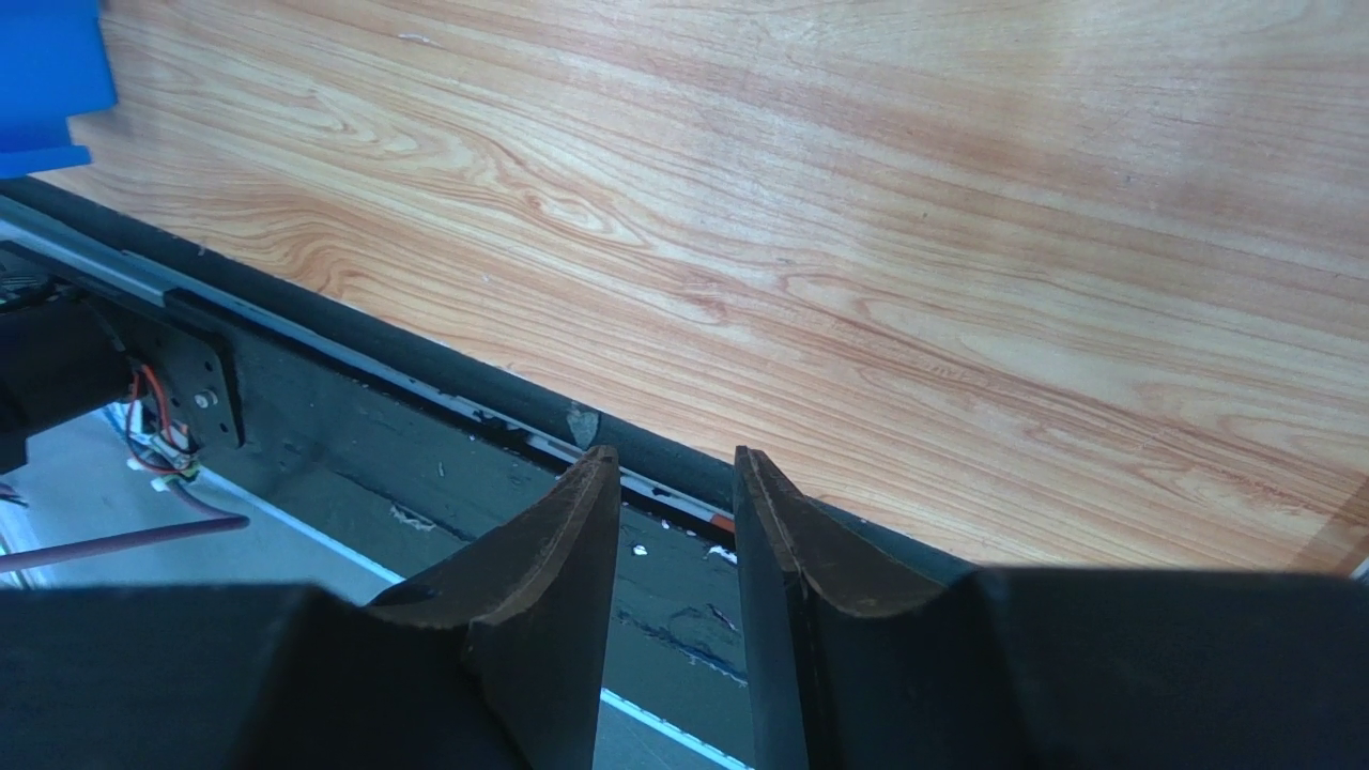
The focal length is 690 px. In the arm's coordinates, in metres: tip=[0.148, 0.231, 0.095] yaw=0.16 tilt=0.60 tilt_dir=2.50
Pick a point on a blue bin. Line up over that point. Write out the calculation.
Blue bin: pixel (55, 65)
Going straight down, the gripper lands at: (790, 327)
Offset right in the image ≈ -0.316 m
Offset up in the image ≈ 0.075 m
Image right, in the arm's axes = (cos(yaw), sin(yaw)) = (cos(0.16), sin(0.16)) = (0.987, 0.159)
Image up, in the arm's axes = (-sin(yaw), cos(yaw)) = (-0.159, 0.987)
Move = offset right × image right + offset up × image up = -0.316 × (0.987, 0.159) + 0.075 × (-0.159, 0.987) = (-0.324, 0.024) m
Target = tip + move = (0.148, 0.231) + (-0.324, 0.024) = (-0.176, 0.255) m
Distance to move = √((-0.324)² + 0.024²) = 0.325 m
Already lined up (within 0.02 m)? 0.325 ≥ 0.02, so no
